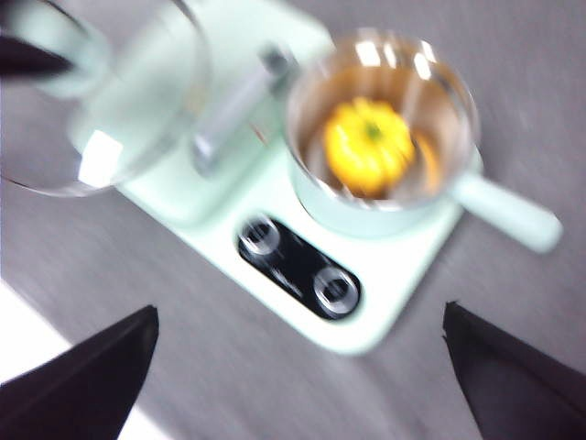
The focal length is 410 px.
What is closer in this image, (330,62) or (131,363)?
(131,363)

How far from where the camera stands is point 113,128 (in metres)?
0.408

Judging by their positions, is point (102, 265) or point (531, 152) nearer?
point (102, 265)

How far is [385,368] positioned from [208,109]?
302 millimetres

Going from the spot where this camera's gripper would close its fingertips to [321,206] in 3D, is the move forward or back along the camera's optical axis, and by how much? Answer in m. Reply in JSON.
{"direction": "forward", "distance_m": 0.228}

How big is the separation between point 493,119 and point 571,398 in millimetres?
486

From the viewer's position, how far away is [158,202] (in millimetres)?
378

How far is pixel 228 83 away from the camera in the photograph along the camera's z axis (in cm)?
41.9

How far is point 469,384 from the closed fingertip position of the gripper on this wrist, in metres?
0.047

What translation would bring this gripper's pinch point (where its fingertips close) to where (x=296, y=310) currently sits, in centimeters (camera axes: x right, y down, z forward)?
(-0.5, 5.2, 24.5)

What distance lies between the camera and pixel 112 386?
98 mm

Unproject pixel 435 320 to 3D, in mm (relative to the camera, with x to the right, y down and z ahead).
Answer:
(135, 102, 414)

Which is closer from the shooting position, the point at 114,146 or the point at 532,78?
the point at 114,146

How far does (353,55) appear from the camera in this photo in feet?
1.190

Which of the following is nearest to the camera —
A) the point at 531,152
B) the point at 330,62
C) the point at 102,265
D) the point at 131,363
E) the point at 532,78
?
the point at 131,363

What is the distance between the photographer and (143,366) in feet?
0.369

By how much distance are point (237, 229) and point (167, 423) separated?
0.628 ft

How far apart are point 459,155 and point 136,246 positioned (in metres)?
0.339

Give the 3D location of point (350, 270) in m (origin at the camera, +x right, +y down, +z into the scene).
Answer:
(0.046, 0.048, 0.380)

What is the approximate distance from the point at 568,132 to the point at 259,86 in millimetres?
369

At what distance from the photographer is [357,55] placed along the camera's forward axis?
36.3 centimetres

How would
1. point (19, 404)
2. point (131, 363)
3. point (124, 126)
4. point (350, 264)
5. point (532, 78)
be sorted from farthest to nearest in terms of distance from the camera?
point (532, 78) → point (124, 126) → point (350, 264) → point (131, 363) → point (19, 404)

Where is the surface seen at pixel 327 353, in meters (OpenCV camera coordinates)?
(0.026, 0.132, 0.405)

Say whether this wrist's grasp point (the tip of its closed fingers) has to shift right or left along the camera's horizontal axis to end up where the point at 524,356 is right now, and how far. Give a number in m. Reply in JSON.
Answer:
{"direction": "right", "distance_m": 0.047}

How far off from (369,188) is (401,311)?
0.446 ft

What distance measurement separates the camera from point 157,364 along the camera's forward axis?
0.408m

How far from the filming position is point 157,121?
408 mm
